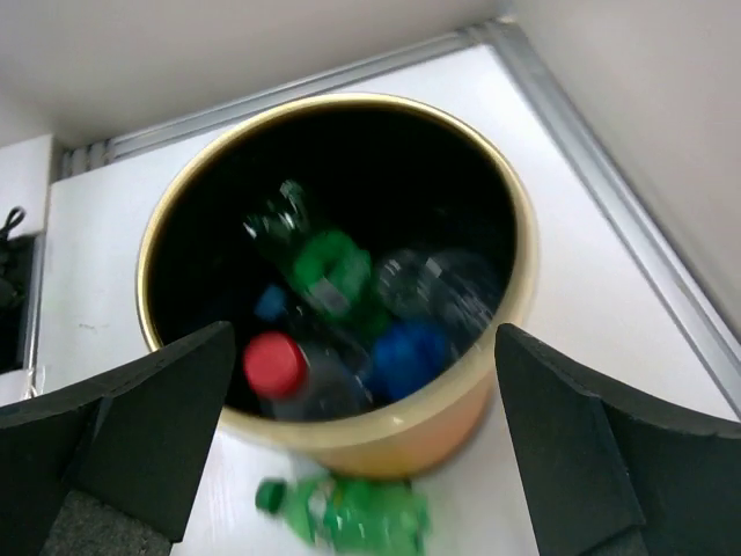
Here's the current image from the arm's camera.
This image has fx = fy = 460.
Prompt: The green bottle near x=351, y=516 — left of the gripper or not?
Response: Yep.

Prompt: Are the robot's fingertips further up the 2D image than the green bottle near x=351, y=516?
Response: Yep.

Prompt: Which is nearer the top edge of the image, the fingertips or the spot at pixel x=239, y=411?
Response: The fingertips.

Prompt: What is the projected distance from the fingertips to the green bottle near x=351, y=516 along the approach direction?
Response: 0.6 cm.

